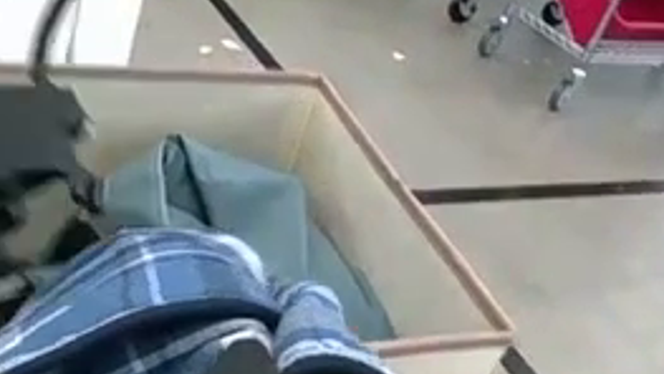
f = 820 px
From where this photo was taken, how far away is the point at (589, 314) (metres)?

~2.24 metres

I need to know which is nearer the camera, the plaid shirt at (198, 309) or the point at (559, 322).

the plaid shirt at (198, 309)

So how far is the plaid shirt at (198, 309) from the point at (473, 284) (metres)?

~0.40 metres

Find the depth of the point at (607, 89). I need it in metres.

~3.60 metres

Between the point at (581, 203) and the point at (372, 160), what's closest to the camera?

the point at (372, 160)

What depth does the camera see the point at (589, 51) at (metres)?

~3.21 metres

Report the depth value at the point at (473, 284). I need it in metres.

~0.50 metres

I'm wondering how far the point at (372, 160) is from the point at (589, 314). I need it in metres.

~1.80 metres

